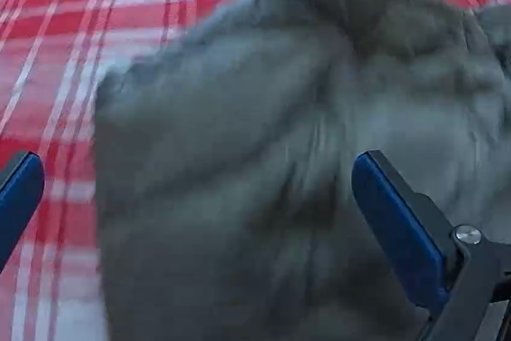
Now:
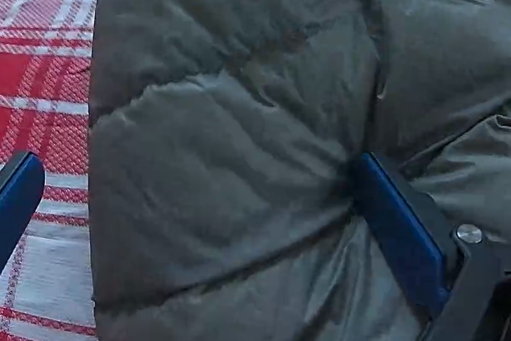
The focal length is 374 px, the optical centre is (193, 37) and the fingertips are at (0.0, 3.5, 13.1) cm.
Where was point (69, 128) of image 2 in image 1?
[82, 214]
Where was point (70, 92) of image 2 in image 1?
[79, 173]
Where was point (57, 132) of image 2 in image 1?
[71, 217]
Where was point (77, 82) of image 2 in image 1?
[83, 167]
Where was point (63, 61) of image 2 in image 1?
[69, 148]
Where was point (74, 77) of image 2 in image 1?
[80, 163]
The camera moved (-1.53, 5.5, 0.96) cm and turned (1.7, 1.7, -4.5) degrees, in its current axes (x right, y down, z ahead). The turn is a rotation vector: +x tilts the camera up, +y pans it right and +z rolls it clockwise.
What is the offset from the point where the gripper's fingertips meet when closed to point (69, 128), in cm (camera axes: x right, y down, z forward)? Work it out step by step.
In image 1: (82, 214)
Lens distortion: too large to triangulate
Depth ≈ 17.2 cm
Right of the camera ≈ -6.1 cm
Down from the camera ≈ 4.4 cm
From the fingertips = (right, down, depth) − fingertips = (-6.1, 4.4, 17.2) − (0.0, 3.5, 13.1) = (-6.1, 0.9, 4.1) cm
Between the fingers? no
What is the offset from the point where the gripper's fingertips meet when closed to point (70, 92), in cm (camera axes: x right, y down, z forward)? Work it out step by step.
In image 1: (79, 173)
Lens distortion: too large to triangulate
Depth ≈ 18.9 cm
Right of the camera ≈ -6.5 cm
Down from the camera ≈ 2.9 cm
From the fingertips = (right, down, depth) − fingertips = (-6.5, 2.9, 18.9) − (0.0, 3.5, 13.1) = (-6.5, -0.6, 5.8) cm
Between the fingers? no
